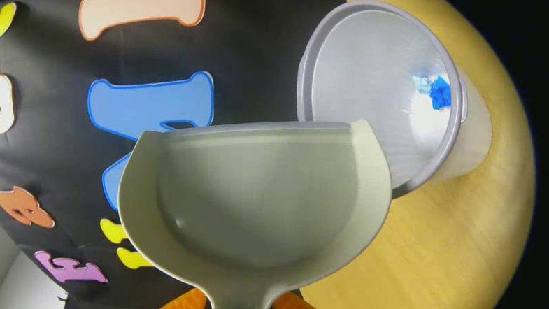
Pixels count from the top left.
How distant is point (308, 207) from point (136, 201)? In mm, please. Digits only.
141
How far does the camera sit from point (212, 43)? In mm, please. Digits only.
484
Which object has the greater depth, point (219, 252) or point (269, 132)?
point (269, 132)
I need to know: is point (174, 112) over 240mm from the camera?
Yes
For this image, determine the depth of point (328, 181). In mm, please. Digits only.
180
